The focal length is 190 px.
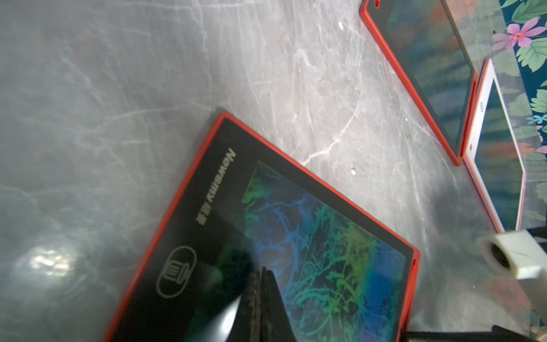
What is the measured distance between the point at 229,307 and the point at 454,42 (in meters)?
0.365

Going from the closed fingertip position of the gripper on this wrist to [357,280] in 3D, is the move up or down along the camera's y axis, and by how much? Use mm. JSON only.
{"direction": "down", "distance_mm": 25}

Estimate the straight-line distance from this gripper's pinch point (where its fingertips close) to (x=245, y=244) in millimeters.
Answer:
19

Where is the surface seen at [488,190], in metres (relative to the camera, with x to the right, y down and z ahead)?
(0.324, 0.026, 0.278)

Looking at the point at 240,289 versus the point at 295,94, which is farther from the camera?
the point at 295,94

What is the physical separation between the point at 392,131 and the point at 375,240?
92mm

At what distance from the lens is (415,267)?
18.2 centimetres

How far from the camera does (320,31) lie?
135 millimetres

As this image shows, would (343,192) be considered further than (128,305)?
Yes

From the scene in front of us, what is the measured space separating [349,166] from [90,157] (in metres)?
0.149

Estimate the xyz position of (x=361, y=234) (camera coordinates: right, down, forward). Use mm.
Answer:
(72, 45, 145)

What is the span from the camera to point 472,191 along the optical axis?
26.0 centimetres

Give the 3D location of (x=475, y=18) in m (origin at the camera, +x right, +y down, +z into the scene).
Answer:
(0.307, -0.210, 0.281)

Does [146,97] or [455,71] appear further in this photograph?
[455,71]

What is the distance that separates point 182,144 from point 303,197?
0.074 metres

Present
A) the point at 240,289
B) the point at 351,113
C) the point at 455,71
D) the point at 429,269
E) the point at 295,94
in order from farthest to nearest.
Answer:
the point at 455,71, the point at 429,269, the point at 351,113, the point at 295,94, the point at 240,289

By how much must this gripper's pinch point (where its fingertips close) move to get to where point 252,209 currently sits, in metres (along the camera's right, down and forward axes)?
(-0.008, -0.031, 0.008)

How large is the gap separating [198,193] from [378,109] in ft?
0.528

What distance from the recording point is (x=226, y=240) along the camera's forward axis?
96 millimetres

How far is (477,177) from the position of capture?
0.849 feet

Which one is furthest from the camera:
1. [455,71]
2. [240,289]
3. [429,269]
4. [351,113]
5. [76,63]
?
[455,71]

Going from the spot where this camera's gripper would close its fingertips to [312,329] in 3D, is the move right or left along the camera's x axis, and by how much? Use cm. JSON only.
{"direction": "right", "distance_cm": 2.9}

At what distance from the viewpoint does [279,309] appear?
6.9cm

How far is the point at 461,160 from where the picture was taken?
0.239 metres

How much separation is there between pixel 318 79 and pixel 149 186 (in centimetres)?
12.0

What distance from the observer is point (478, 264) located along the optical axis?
25.7 centimetres

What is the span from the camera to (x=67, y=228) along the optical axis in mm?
70
